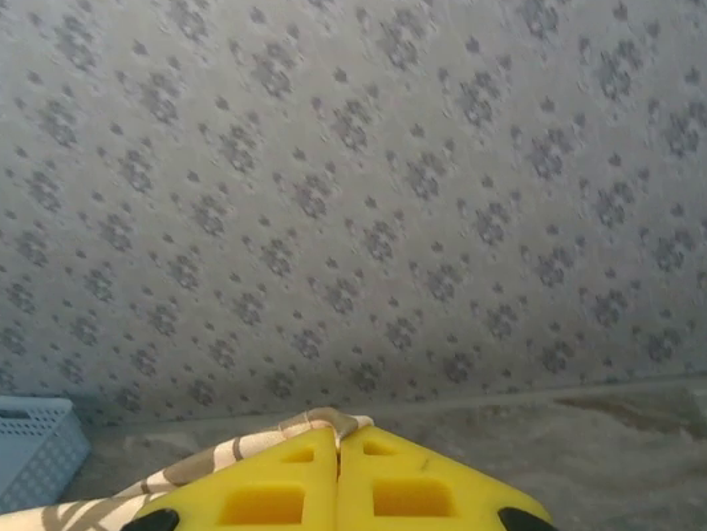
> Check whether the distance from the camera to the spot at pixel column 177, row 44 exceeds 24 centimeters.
yes
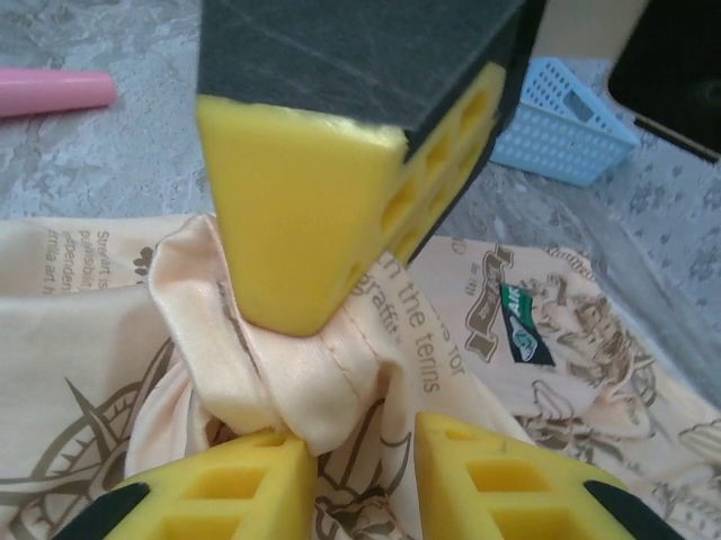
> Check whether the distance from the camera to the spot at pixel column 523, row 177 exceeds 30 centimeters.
yes
